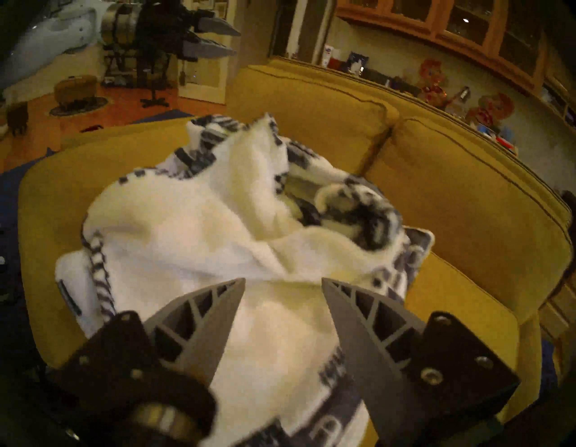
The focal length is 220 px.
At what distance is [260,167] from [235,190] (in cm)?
4.2

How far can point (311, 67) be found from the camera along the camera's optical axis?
0.88 meters

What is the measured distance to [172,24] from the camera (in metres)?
0.26

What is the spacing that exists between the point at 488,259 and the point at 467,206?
0.14m

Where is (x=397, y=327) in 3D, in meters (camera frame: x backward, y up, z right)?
(-0.079, -0.041, 0.044)

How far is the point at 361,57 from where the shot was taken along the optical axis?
1800 mm

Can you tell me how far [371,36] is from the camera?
5.667 feet

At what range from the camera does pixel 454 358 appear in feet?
0.17

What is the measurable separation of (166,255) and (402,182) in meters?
0.57

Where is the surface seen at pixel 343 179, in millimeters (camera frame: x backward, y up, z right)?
(-241, 47, 66)

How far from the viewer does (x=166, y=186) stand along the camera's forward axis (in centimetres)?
24.2

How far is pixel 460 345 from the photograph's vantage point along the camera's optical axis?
0.186ft

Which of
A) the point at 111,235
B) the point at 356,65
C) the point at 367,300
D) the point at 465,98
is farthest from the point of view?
the point at 356,65

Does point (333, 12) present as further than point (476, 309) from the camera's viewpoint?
Yes

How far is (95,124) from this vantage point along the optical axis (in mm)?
2084

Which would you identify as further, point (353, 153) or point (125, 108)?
point (125, 108)

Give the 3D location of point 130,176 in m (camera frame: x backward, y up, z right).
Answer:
(-0.229, 0.051, -0.173)

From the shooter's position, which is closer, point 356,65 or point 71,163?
point 71,163

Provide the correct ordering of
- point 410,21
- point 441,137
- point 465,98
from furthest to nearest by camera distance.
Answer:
1. point 465,98
2. point 410,21
3. point 441,137

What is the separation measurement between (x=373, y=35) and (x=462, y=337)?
8.245 feet

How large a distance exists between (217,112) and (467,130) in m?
3.06

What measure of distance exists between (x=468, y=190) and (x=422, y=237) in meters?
0.33

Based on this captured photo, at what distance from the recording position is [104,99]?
8.723 ft
